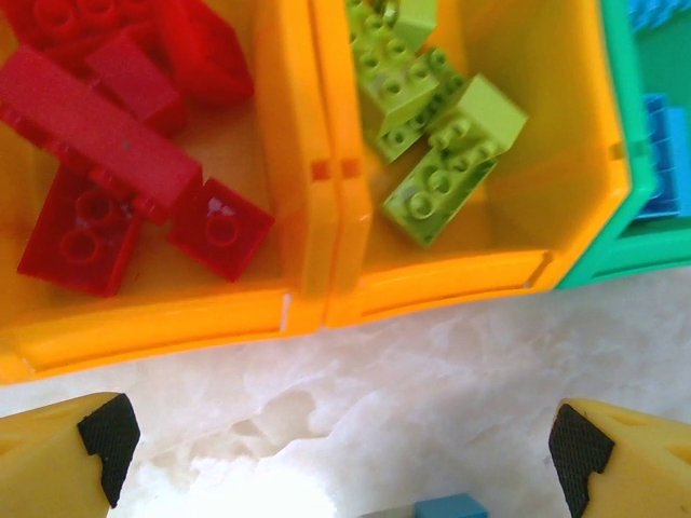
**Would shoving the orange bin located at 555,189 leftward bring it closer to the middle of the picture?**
Yes

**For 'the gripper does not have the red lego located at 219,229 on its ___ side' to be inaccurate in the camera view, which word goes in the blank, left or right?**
Left

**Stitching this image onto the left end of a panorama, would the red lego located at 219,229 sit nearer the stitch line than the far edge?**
No

